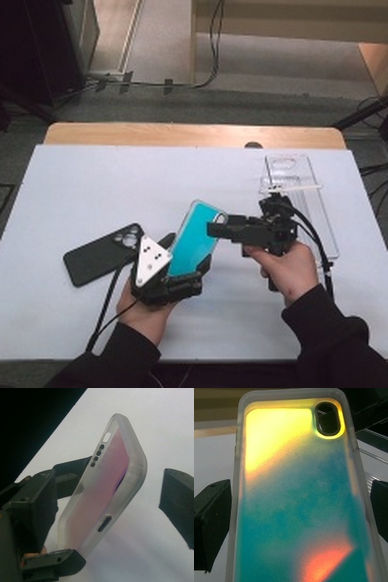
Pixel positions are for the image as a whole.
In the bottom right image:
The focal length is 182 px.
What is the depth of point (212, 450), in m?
0.344
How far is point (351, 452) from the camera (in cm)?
9.4
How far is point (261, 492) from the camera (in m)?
0.089
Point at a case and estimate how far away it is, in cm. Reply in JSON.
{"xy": [301, 492], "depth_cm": 8.8}
